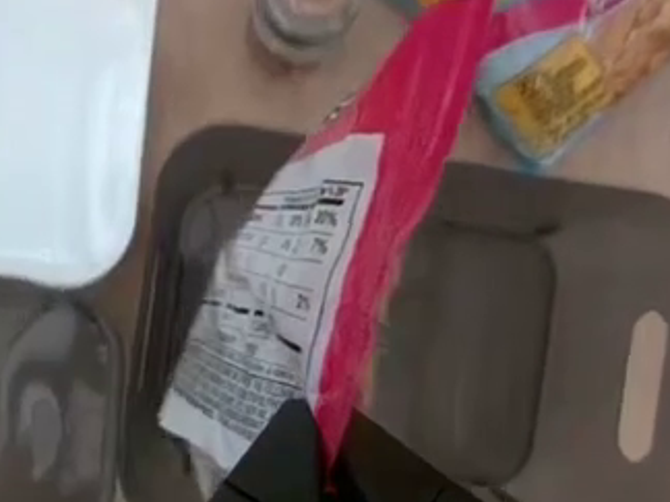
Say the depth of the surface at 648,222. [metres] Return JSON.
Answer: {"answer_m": 0.339}
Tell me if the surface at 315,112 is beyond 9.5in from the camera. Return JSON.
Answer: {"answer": true}
